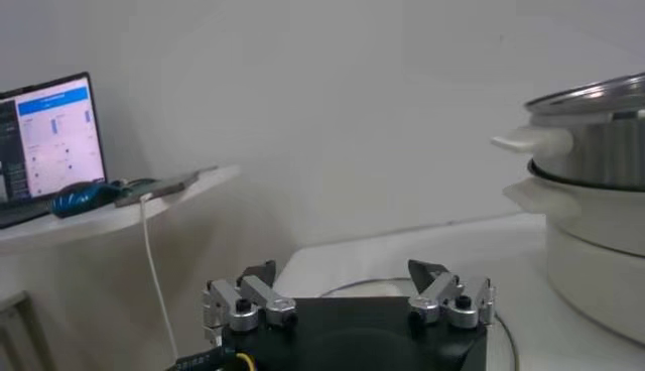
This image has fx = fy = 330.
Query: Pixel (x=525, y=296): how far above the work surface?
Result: It's 0.0 cm up.
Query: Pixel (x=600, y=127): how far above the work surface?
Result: It's 20.0 cm up.
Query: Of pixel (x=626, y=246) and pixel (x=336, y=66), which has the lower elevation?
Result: Pixel (x=626, y=246) is lower.
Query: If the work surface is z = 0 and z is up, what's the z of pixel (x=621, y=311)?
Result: Its height is 3.6 cm.
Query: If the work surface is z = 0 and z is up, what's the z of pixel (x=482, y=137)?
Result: It's 15.8 cm up.
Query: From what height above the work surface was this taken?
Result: It's 25.2 cm up.
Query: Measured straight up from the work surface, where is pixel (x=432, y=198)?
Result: Its height is 5.7 cm.
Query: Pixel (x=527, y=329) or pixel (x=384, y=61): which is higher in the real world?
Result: Pixel (x=384, y=61) is higher.
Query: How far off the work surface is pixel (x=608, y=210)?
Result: Its height is 12.9 cm.
